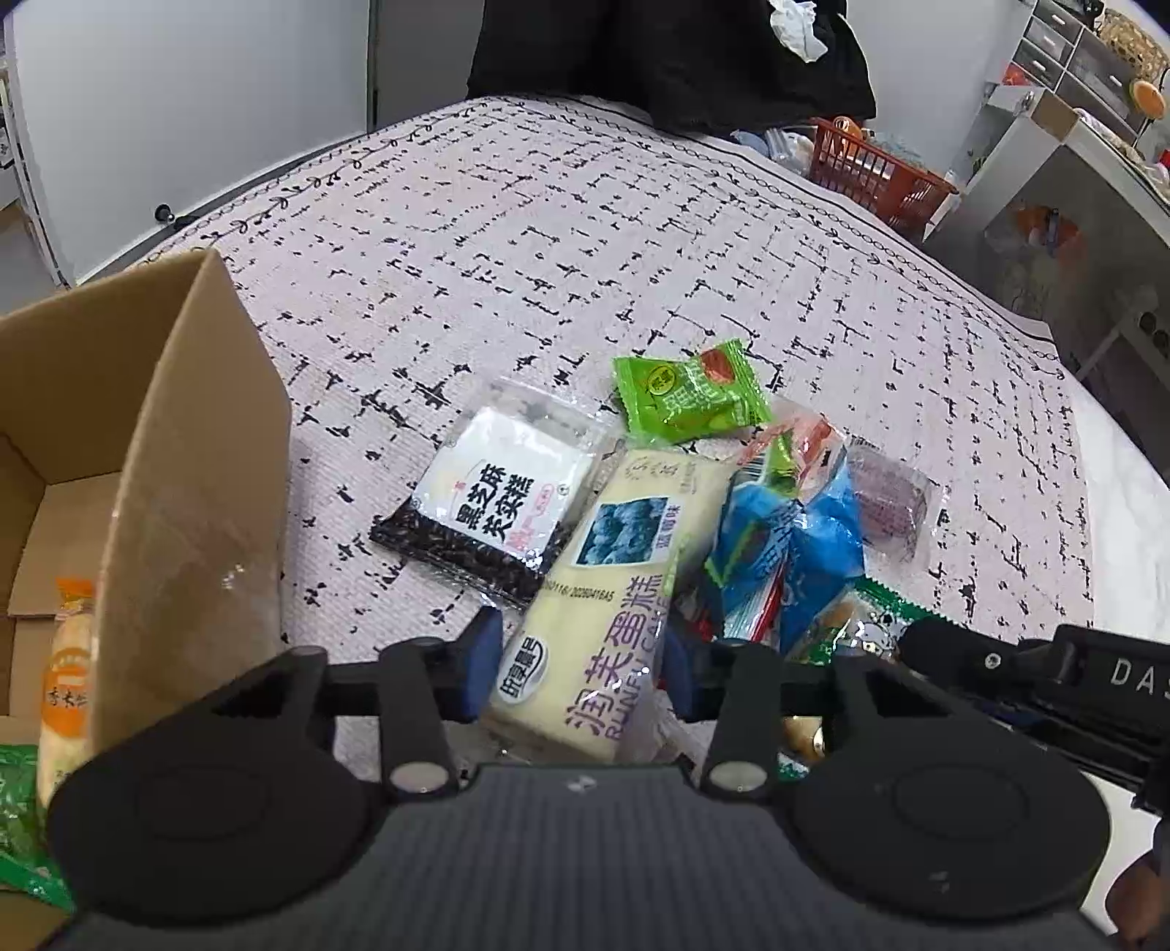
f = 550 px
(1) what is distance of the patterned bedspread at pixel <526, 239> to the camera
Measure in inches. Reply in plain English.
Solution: From where the picture was taken, the patterned bedspread at pixel <526, 239> is about 11.8 in away.
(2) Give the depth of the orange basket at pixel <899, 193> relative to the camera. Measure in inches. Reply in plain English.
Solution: Seen from the camera, the orange basket at pixel <899, 193> lies at a depth of 15.9 in.
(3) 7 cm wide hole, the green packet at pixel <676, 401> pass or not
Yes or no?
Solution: yes
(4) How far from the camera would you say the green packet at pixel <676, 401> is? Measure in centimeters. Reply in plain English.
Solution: The green packet at pixel <676, 401> is at a depth of 22.5 cm.
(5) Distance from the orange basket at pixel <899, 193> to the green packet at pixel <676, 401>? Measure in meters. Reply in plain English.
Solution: The straight-line distance between the green packet at pixel <676, 401> and the orange basket at pixel <899, 193> is 0.407 m.
